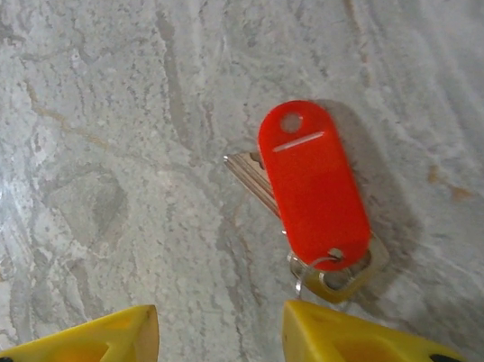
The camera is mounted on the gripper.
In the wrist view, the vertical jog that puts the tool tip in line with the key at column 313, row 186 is 3 centimetres up.
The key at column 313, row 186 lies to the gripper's right.
